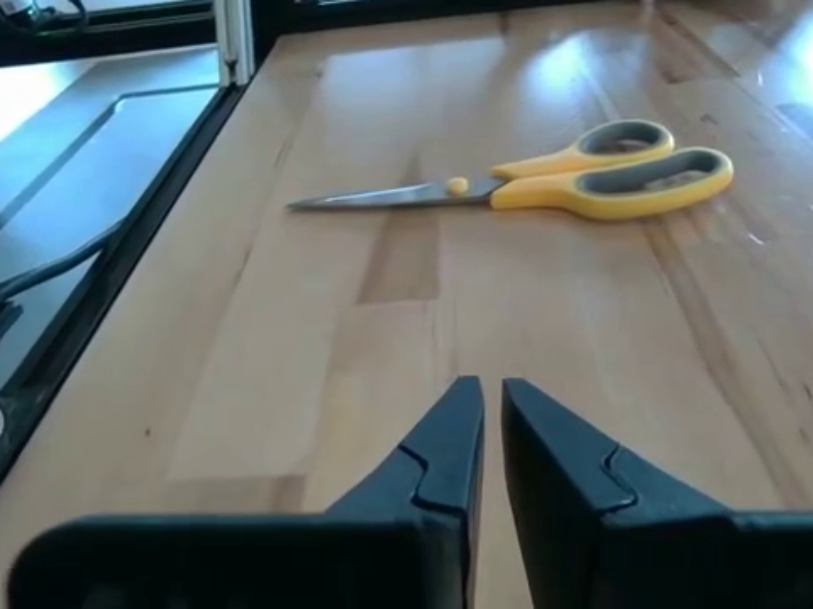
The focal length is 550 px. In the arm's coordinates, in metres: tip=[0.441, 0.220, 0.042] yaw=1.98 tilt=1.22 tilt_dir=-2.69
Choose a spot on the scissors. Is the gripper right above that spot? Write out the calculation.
Scissors: at (620, 176)
Where the gripper would land: (509, 518)
Offset right in the picture ≈ 0.061 m
Offset up in the picture ≈ 0.147 m
Picture right, in the arm's axes = (cos(yaw), sin(yaw)) = (cos(1.98), sin(1.98)) = (-0.398, 0.917)
Picture up, in the arm's axes = (-sin(yaw), cos(yaw)) = (-0.917, -0.398)
Move = offset right * picture right + offset up * picture up = 0.061 * (-0.398, 0.917) + 0.147 * (-0.917, -0.398) = (-0.159, -0.003) m
Goal = tip + move = (0.441, 0.220) + (-0.159, -0.003) = (0.282, 0.217) m
Length of the move = sqrt((-0.159)^2 + (-0.003)^2) = 0.159 m
Lined up (within 0.02 m)? 0.159 >= 0.02, so no
